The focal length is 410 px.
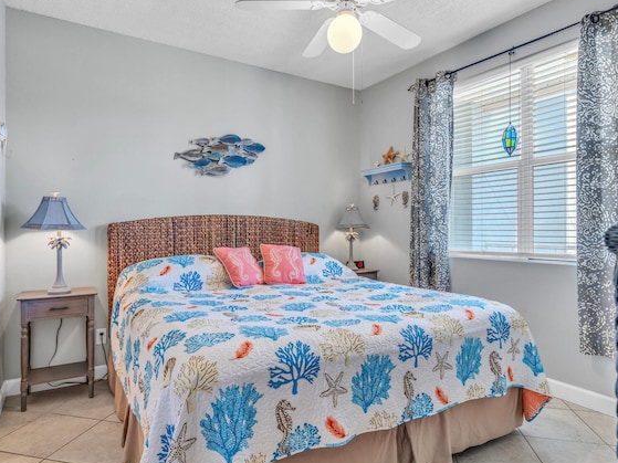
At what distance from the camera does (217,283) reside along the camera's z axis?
3040 millimetres

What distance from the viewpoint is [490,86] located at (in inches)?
132

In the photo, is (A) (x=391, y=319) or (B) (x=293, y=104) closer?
(A) (x=391, y=319)

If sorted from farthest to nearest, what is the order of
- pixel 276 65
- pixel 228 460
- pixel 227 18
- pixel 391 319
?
pixel 276 65, pixel 227 18, pixel 391 319, pixel 228 460

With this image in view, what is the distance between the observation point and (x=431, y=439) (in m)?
1.92

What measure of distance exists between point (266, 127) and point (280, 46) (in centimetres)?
76

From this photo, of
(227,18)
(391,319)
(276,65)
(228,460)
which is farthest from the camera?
(276,65)

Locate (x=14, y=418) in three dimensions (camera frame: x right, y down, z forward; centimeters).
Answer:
(-179, 113, 247)

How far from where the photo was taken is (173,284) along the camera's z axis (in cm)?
286

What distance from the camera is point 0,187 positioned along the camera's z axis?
2.63 metres

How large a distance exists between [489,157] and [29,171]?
351 centimetres

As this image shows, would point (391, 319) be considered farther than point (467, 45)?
No

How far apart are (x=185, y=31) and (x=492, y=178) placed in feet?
8.90

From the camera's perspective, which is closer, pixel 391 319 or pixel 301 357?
pixel 301 357

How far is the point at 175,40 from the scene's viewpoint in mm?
3374

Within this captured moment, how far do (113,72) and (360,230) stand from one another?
2.82m

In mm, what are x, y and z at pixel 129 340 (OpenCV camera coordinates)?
(-911, 556, 2074)

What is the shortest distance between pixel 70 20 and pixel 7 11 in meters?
0.39

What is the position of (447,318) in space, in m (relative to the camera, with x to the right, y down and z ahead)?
(0.67, 0.42, 2.02)

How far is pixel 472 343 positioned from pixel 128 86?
123 inches

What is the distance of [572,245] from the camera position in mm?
2817

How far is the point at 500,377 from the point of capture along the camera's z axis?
82.7 inches

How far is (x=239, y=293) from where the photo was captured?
274 centimetres
